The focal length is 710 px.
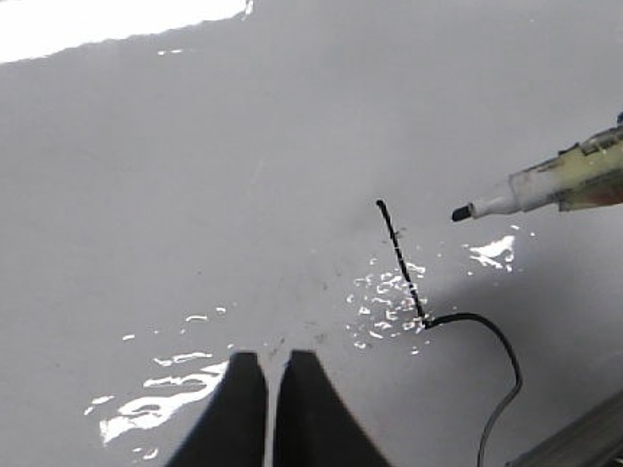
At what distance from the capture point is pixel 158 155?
27.9 cm

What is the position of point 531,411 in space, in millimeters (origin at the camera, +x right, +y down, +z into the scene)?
(104, 84, 351)

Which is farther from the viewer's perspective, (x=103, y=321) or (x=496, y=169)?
(x=496, y=169)

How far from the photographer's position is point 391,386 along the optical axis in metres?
0.313

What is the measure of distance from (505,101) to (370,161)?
93mm

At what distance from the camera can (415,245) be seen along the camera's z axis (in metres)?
0.334

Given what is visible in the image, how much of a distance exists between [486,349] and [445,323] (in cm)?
2.6

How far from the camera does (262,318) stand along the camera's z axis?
0.289 m

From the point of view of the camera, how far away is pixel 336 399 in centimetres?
9.7

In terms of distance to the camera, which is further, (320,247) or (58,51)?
(320,247)

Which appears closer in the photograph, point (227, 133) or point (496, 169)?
point (227, 133)

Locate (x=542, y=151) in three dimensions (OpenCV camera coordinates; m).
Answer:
(0.121, -0.044, 0.382)

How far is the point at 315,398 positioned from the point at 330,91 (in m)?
0.242

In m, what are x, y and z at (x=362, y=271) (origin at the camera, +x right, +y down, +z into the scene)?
(0.022, 0.016, 0.317)

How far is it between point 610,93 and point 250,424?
0.385 metres

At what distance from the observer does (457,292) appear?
1.119ft

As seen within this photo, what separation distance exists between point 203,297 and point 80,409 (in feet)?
0.199

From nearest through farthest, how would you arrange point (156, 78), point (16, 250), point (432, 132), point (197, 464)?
1. point (197, 464)
2. point (16, 250)
3. point (156, 78)
4. point (432, 132)

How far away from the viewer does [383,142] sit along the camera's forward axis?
333mm

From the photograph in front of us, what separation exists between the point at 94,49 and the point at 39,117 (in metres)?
0.036

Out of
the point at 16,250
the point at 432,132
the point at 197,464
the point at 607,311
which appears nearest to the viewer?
the point at 197,464

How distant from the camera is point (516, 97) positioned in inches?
14.92

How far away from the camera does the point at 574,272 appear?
0.381m
